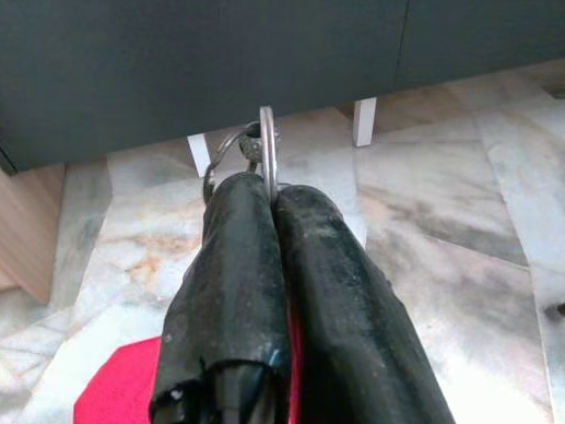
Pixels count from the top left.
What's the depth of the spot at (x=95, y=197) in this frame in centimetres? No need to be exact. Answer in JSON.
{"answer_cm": 107}
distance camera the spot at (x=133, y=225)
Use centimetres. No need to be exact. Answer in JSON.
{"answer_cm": 101}
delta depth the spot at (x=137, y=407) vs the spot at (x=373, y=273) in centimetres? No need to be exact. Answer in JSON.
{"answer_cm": 27}
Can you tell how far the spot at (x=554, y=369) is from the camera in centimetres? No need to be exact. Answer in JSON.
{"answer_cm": 78}
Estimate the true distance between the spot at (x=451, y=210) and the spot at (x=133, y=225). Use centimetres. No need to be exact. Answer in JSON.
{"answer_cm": 72}
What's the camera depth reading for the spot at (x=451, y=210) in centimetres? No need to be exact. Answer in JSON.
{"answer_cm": 99}
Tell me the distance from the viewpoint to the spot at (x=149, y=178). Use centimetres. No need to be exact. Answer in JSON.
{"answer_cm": 110}
